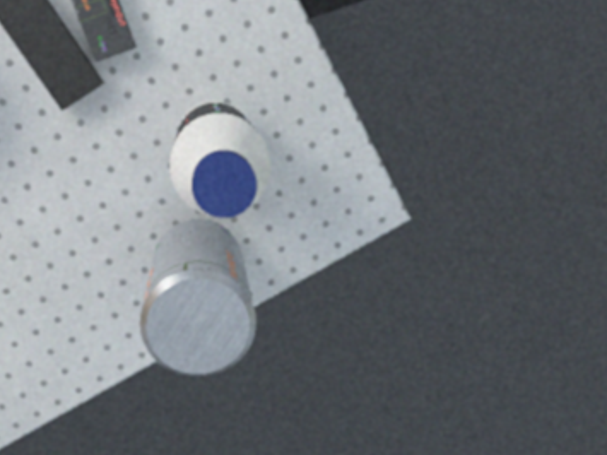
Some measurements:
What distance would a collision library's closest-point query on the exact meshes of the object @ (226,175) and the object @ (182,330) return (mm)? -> About 31 millimetres.
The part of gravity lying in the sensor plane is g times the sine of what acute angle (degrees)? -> About 18 deg.
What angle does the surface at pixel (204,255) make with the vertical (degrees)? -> About 0 deg.
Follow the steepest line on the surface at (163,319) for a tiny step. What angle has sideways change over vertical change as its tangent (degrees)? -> About 90 deg.
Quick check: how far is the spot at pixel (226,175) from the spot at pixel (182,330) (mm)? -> About 112 millimetres.
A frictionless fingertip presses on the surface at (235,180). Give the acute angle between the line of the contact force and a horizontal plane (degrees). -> About 90 deg.
